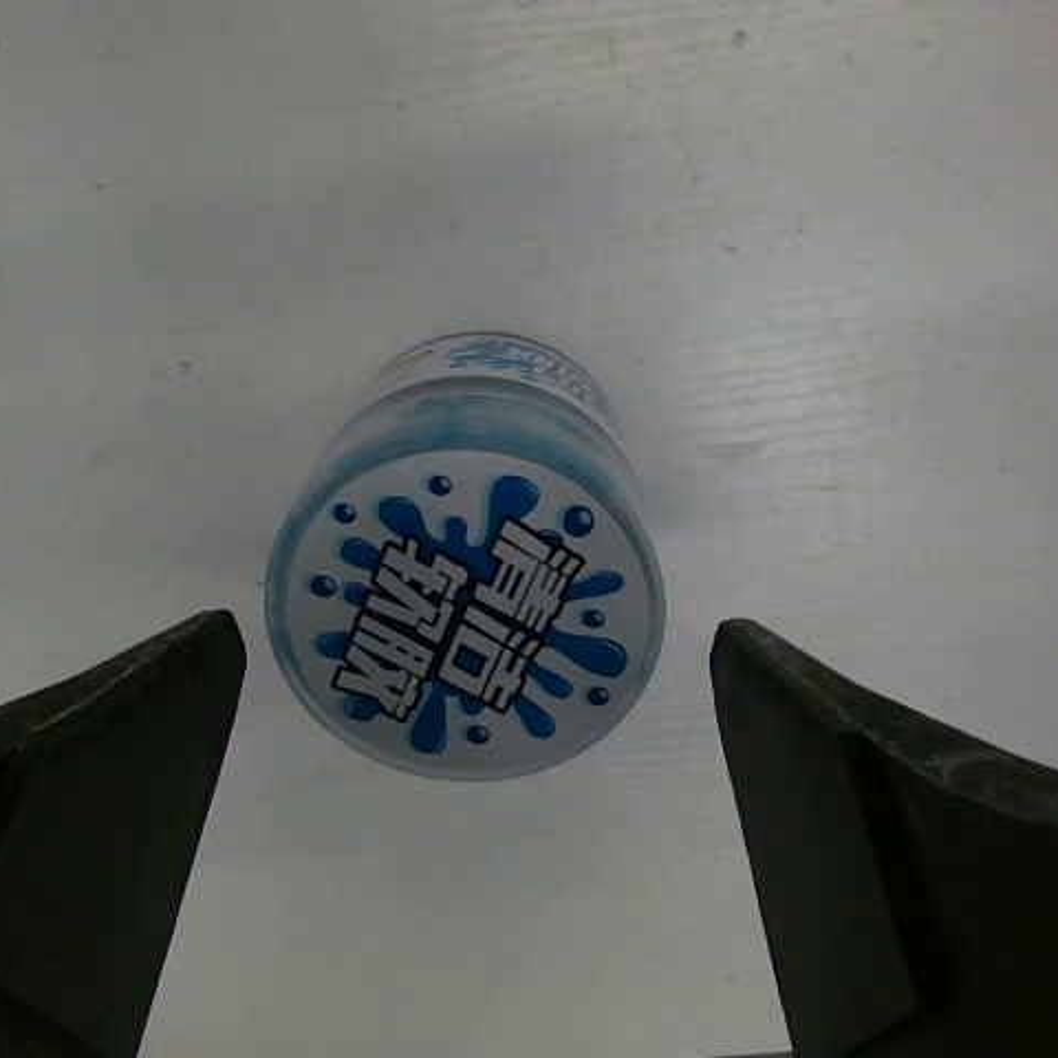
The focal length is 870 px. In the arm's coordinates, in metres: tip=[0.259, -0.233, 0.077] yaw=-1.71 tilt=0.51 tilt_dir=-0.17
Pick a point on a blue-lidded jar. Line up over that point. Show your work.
Blue-lidded jar: pixel (463, 583)
Going straight down, the gripper lands at: (472, 634)
Gap right in the image ≈ -0.001 m
Gap up in the image ≈ 0.015 m
Image right, in the arm's axes = (cos(yaw), sin(yaw)) = (cos(-1.71), sin(-1.71)) = (-0.139, -0.990)
Image up, in the arm's axes = (-sin(yaw), cos(yaw)) = (0.990, -0.139)
Move = gap right × image right + gap up × image up = -0.001 × (-0.139, -0.990) + 0.015 × (0.990, -0.139) = (0.015, -0.001) m
Target = tip + move = (0.259, -0.233) + (0.015, -0.001) = (0.274, -0.234) m
Distance to move = √(0.015² + (-0.001)²) = 0.015 m
Already lined up (within 0.02 m)? 0.015 < 0.02, so yes
